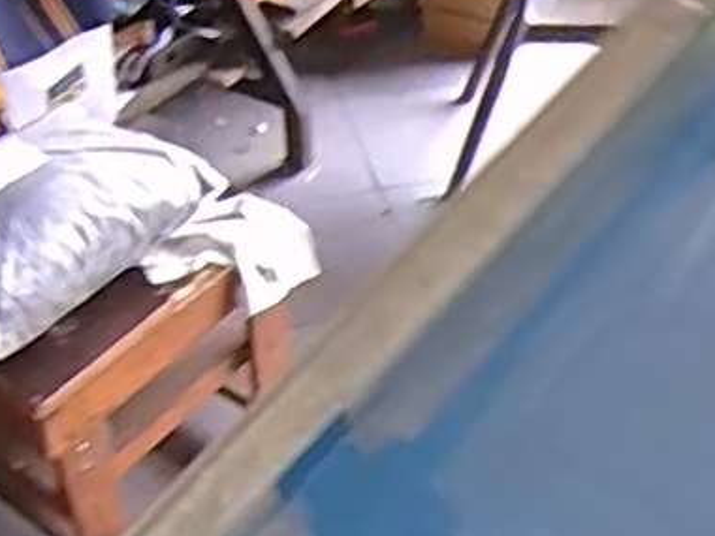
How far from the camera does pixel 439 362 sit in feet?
1.938

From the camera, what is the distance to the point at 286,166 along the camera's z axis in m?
2.535

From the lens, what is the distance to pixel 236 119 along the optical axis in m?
2.668

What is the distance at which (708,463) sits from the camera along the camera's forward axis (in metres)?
0.548

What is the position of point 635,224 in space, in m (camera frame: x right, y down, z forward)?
(0.149, -0.024, 0.619)

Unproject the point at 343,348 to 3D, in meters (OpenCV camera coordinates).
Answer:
(-0.009, 0.042, 0.586)

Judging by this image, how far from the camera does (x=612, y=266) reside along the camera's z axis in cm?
60.4

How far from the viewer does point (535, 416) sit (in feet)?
1.865

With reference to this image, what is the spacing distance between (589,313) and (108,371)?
988 millimetres

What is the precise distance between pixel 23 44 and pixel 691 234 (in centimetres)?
136.3

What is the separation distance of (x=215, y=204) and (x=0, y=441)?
1.762 feet

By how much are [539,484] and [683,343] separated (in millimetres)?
104

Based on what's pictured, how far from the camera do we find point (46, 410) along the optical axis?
1.389 m

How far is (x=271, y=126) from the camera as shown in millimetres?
2676

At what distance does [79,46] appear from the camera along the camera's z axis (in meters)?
1.974

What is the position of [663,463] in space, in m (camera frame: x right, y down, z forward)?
(0.144, 0.093, 0.551)

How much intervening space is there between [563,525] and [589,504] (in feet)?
0.053
